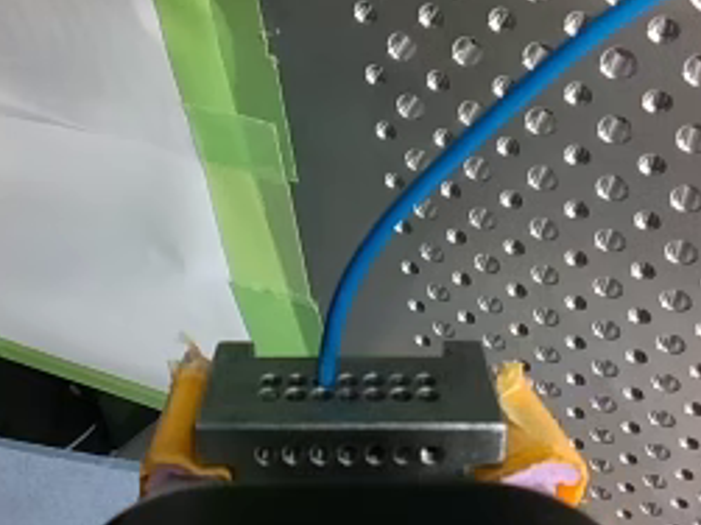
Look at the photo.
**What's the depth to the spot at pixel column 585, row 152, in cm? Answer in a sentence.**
The spot at pixel column 585, row 152 sits 24.3 cm from the camera.

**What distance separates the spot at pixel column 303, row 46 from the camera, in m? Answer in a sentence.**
The range from the camera to the spot at pixel column 303, row 46 is 0.259 m.

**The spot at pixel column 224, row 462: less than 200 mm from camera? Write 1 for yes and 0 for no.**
1

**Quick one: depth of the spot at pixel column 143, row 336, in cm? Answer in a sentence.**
Measured from the camera, the spot at pixel column 143, row 336 is 45.3 cm away.

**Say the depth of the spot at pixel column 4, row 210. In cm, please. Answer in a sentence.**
The spot at pixel column 4, row 210 appears at a camera distance of 44.5 cm.

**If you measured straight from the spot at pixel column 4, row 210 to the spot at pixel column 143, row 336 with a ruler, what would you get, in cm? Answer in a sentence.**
In the real scene, the spot at pixel column 4, row 210 and the spot at pixel column 143, row 336 are separated by 9.9 cm, point to point.

